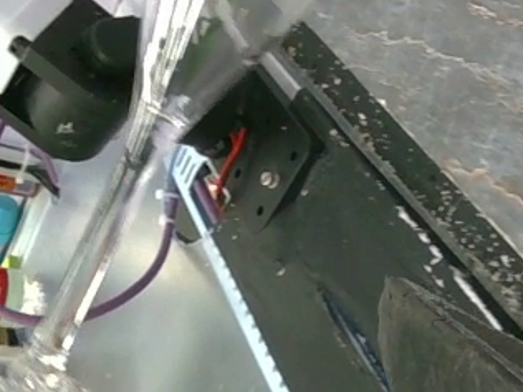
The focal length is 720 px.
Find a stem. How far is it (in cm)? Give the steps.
Position in the image: (153, 136)
Opposite edges: (39, 360), (162, 116)
Apparent span = sqrt((162 - 39)^2 + (360 - 116)^2) = 273 px
True span ≈ 6.7 cm
Distance = focal length * true span / apparent span = 720 * 6.7 / 273 = 17.7 cm
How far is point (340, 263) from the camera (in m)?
0.36
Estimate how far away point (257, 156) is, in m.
0.44
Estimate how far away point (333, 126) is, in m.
0.40
